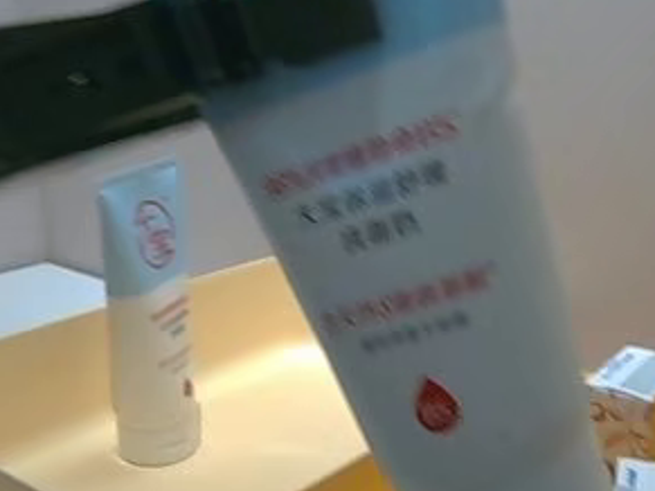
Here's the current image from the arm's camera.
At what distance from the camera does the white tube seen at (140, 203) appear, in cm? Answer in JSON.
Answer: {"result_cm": 47.9}
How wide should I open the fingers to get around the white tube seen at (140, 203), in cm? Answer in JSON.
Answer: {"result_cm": 4.5}
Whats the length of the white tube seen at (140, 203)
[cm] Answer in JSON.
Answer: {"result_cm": 17.4}
